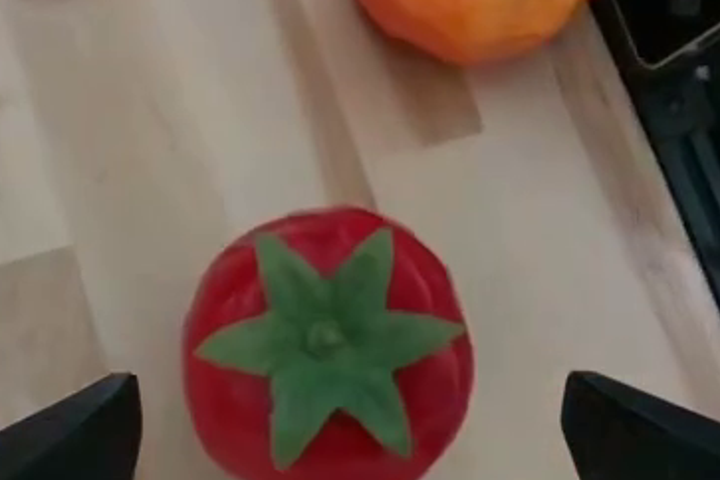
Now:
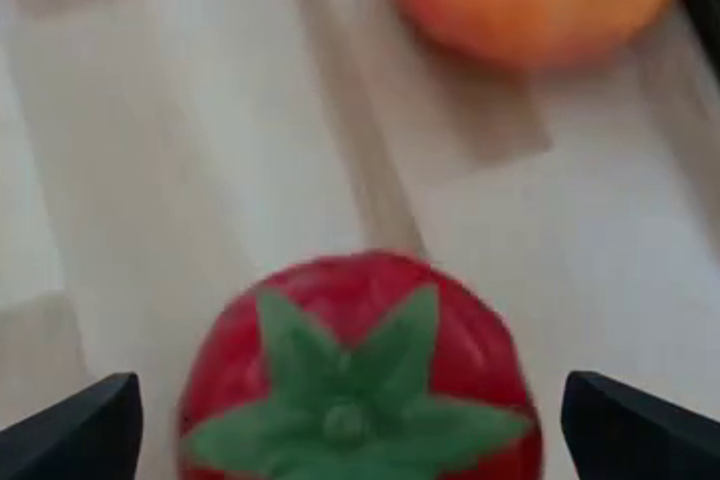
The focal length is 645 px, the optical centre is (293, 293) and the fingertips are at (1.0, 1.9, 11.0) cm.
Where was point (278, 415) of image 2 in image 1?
[272, 329]
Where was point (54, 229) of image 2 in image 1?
[59, 191]
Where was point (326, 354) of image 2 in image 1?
[308, 282]
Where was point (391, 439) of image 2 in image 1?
[359, 345]
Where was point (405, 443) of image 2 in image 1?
[370, 347]
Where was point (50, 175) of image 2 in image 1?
[54, 143]
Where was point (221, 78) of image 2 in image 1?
[204, 61]
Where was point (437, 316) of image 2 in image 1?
[392, 252]
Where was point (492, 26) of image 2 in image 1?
[436, 29]
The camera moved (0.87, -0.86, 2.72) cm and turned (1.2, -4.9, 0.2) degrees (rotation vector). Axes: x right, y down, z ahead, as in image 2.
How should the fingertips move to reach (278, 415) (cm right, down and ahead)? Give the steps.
In image 1: (272, 329)
Lens distortion: small
With the camera's turn undone = (272, 329) rotated by (-1.2, 4.9, -0.2) degrees = (327, 343)
Shift in y = 343 - 415 = -72 px
Pixels from centre = 343 - 293 = 50 px
Depth = (focal length × move down - pixels from centre × move ahead) / shift = (645 × (-0.86) - 50 × 2.72) / (-72) = (-554.7 - 136) / (-72) = -690.7 / (-72) = 9.6 cm
Right of the camera = (x - centre x) × depth / focal length = (278 - 293) × 9.6 / 645 = -0.2 cm
Down from the camera = (y - centre y) × depth / focal length = (415 - 293) × 9.6 / 645 = 1.8 cm
From the fingertips = (right, down, depth) - fingertips = (-0.2, 1.8, 9.6) - (1.0, 1.9, 11.0) = (-1.2, -0.1, -1.4) cm
If I closed now, would that point be between the fingertips? yes
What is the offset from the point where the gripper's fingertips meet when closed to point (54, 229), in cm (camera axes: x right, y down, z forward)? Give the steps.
In image 1: (59, 191)
Lens distortion: small
With the camera's turn undone = (59, 191) rotated by (-1.2, 4.9, -0.2) degrees = (120, 208)
Shift in x = 120 - 54 = 66 px
Pixels from centre = 120 - 293 = -173 px
Depth = (focal length × move right - pixels from centre × move ahead) / shift = (645 × 0.87 - (-173) × 2.72) / 66 = (561.15 - (-470.56)) / 66 = 1031.71 / 66 = 15.6 cm
Right of the camera = (x - centre x) × depth / focal length = (54 - 293) × 15.6 / 645 = -5.8 cm
Down from the camera = (y - centre y) × depth / focal length = (229 - 293) × 15.6 / 645 = -1.5 cm
From the fingertips = (right, down, depth) - fingertips = (-5.8, -1.5, 15.6) - (1.0, 1.9, 11.0) = (-6.8, -3.4, 4.6) cm
If I closed now, would that point be between the fingertips? no
